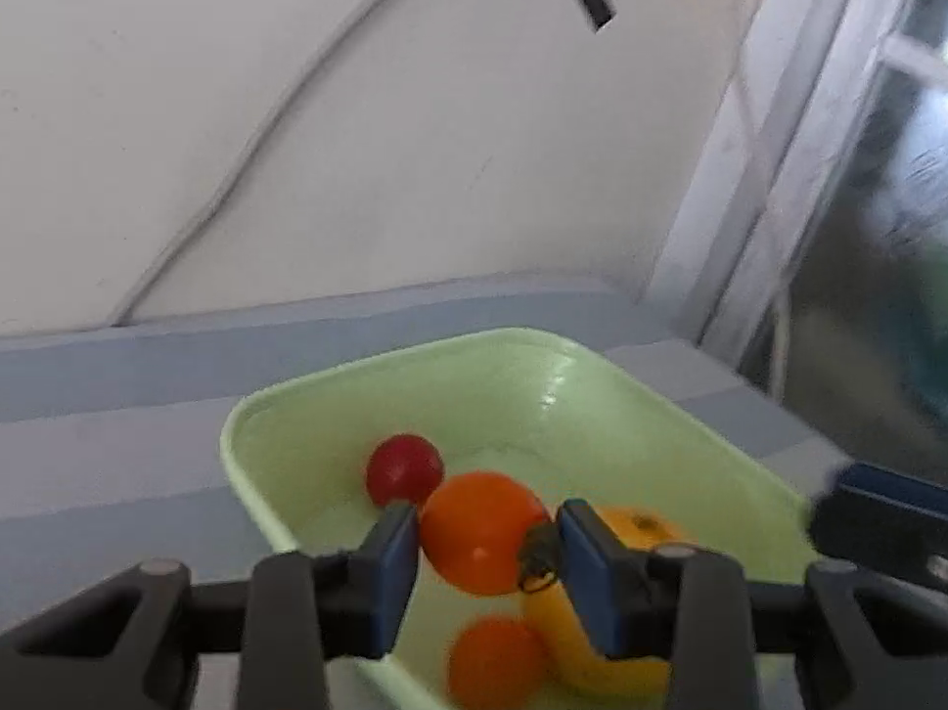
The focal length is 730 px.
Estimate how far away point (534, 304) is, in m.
0.468
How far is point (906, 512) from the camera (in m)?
0.155
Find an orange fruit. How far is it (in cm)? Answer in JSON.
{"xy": [484, 530], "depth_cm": 14.3}
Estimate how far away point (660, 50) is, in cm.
45.5
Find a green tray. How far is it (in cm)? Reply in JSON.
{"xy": [283, 429], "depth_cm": 23.6}
